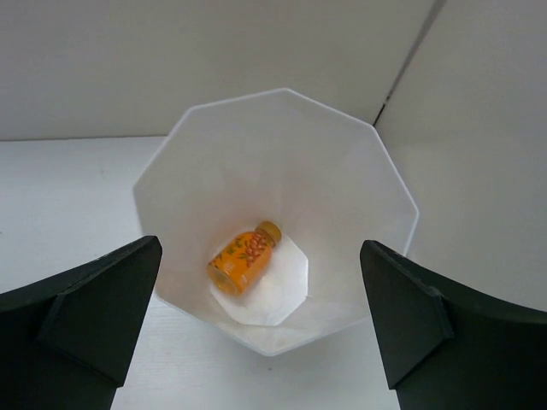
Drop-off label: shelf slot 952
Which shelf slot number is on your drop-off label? The drop-off label says shelf slot 952.
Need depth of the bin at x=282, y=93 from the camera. around 30.4 cm
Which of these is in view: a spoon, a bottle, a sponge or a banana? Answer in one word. Bottle
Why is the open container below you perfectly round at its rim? The container's rim isn't round; it has straight sides that meet at corners.
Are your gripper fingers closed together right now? No, they are apart.
